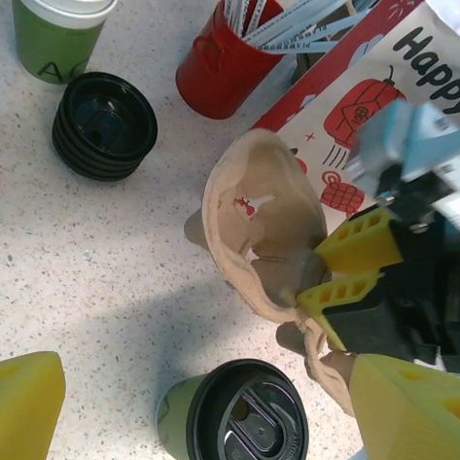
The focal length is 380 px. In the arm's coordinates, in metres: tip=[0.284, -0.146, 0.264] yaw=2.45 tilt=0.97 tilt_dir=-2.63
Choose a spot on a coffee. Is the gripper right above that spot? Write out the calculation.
Coffee: pixel (231, 416)
Spot straight below the gripper: (60, 387)
Gap right in the image: about 0.087 m
Gap up in the image: about -0.017 m
Image right, in the arm's axes = (cos(yaw), sin(yaw)) = (cos(2.45), sin(2.45)) = (-0.770, 0.638)
Image up, in the arm's axes = (-sin(yaw), cos(yaw)) = (-0.638, -0.770)
Move = gap right * image right + gap up * image up = 0.087 * (-0.770, 0.638) + (-0.017) * (-0.638, -0.770) = (-0.056, 0.069) m
Target = tip + move = (0.284, -0.146) + (-0.056, 0.069) = (0.228, -0.077) m
Length of the move = sqrt((-0.056)^2 + 0.069^2) = 0.089 m
Lined up (within 0.02 m)? 0.089 >= 0.02, so no
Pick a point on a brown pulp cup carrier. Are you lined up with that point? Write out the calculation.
Brown pulp cup carrier: pixel (265, 229)
Spot straight below the gripper: (60, 387)
Gap right in the image: about 0.109 m
Gap up in the image: about 0.107 m
Image right, in the arm's axes = (cos(yaw), sin(yaw)) = (cos(2.45), sin(2.45)) = (-0.770, 0.638)
Image up, in the arm's axes = (-sin(yaw), cos(yaw)) = (-0.638, -0.770)
Move = gap right * image right + gap up * image up = 0.109 * (-0.770, 0.638) + 0.107 * (-0.638, -0.770) = (-0.152, -0.013) m
Target = tip + move = (0.284, -0.146) + (-0.152, -0.013) = (0.132, -0.159) m
Length of the move = sqrt((-0.152)^2 + (-0.013)^2) = 0.153 m
Lined up (within 0.02 m)? 0.153 >= 0.02, so no
